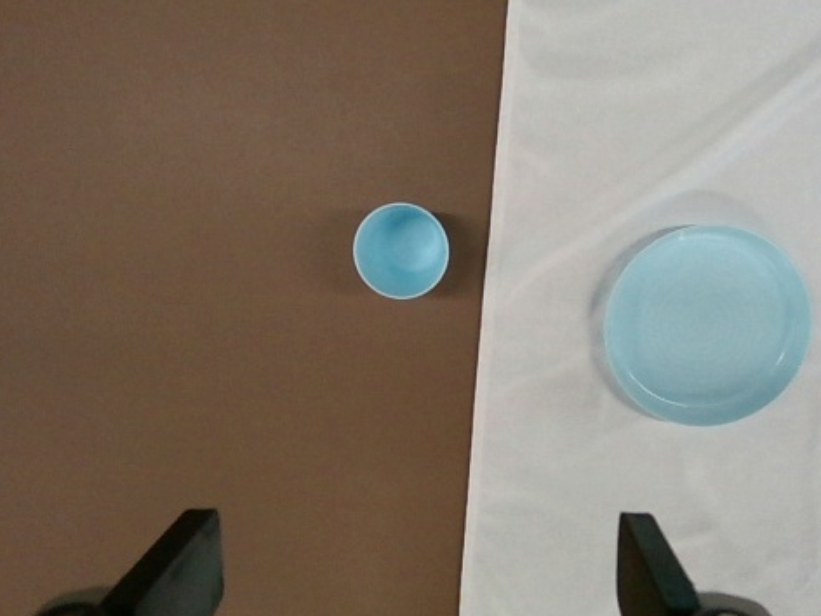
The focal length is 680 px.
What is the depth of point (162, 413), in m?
0.650
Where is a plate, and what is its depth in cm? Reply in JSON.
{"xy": [708, 307], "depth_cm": 61.0}
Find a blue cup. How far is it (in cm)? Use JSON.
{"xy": [399, 249], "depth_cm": 61.4}
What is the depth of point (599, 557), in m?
0.658
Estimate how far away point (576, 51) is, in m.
0.585
